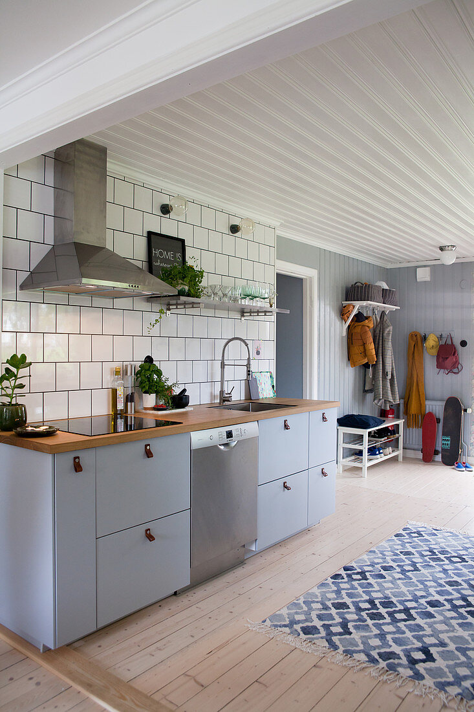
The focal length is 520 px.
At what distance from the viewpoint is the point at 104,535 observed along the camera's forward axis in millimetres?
2320

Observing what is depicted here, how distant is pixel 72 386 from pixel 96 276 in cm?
72

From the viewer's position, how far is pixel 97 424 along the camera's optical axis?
2652 millimetres

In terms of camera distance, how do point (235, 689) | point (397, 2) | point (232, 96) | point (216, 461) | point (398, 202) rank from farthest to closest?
point (398, 202) → point (216, 461) → point (232, 96) → point (235, 689) → point (397, 2)

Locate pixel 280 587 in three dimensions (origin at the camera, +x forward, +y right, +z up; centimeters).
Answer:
(290, 24, -129)

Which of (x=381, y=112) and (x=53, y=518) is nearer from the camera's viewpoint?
(x=53, y=518)

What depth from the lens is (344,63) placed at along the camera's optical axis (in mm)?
2168

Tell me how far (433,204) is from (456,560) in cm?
262

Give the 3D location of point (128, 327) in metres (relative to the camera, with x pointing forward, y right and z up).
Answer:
(3.22, -0.67, 0.17)

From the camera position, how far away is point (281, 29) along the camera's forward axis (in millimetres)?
1420

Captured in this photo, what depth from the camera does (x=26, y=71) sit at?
6.97 ft

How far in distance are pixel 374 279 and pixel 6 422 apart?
5.31 m

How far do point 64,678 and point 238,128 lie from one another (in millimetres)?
2656

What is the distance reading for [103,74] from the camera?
1890 millimetres

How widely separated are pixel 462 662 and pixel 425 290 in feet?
16.9

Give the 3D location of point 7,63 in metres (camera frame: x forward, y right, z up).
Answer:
(2.07, -0.91, 1.16)

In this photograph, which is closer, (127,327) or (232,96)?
(232,96)

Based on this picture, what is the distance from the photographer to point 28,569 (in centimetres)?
225

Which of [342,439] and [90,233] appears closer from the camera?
[90,233]

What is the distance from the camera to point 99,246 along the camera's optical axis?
2799 millimetres

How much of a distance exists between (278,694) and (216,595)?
0.85m

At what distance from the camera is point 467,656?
2.25 m

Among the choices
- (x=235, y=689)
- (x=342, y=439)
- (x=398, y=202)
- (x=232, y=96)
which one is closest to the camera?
(x=235, y=689)
